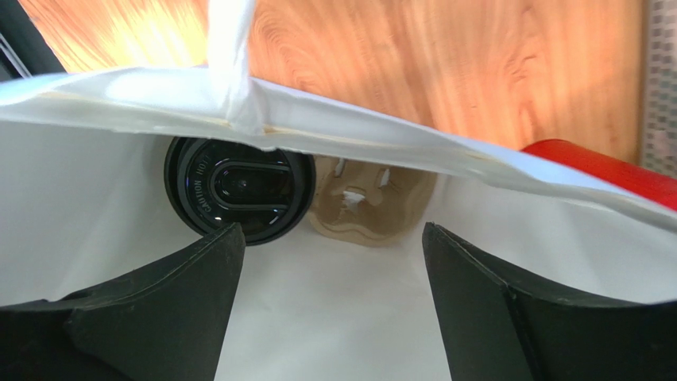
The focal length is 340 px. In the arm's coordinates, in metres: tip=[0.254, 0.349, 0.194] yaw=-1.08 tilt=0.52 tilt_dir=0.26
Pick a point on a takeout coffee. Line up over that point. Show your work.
Takeout coffee: pixel (238, 190)
Going straight down, the gripper lands at: (320, 178)
Offset right in the image ≈ -0.047 m
Offset up in the image ≈ -0.002 m
Image right, in the arm's axes = (cos(yaw), sin(yaw)) = (cos(-1.08), sin(-1.08)) = (0.471, -0.882)
Image up, in the arm's axes = (-sin(yaw), cos(yaw)) = (0.882, 0.471)
Move = offset right × image right + offset up × image up = -0.047 × (0.471, -0.882) + (-0.002) × (0.882, 0.471) = (-0.024, 0.041) m
New position = tip + move = (0.254, 0.349) + (-0.024, 0.041) = (0.230, 0.390) m
Length of the move = √((-0.024)² + 0.041²) = 0.048 m
Lined up already (within 0.02 m)? 0.048 ≥ 0.02, so no
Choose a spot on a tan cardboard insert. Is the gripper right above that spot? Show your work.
Tan cardboard insert: pixel (369, 210)
Going straight down, the gripper lands at: (320, 178)
Offset right in the image ≈ 0.055 m
Offset up in the image ≈ -0.069 m
Image right, in the arm's axes = (cos(yaw), sin(yaw)) = (cos(-1.08), sin(-1.08)) = (0.471, -0.882)
Image up, in the arm's axes = (-sin(yaw), cos(yaw)) = (0.882, 0.471)
Move = offset right × image right + offset up × image up = 0.055 × (0.471, -0.882) + (-0.069) × (0.882, 0.471) = (-0.035, -0.081) m
New position = tip + move = (0.254, 0.349) + (-0.035, -0.081) = (0.219, 0.268) m
Length of the move = √((-0.035)² + (-0.081)²) = 0.088 m
Lined up (within 0.02 m)? 0.088 ≥ 0.02, so no
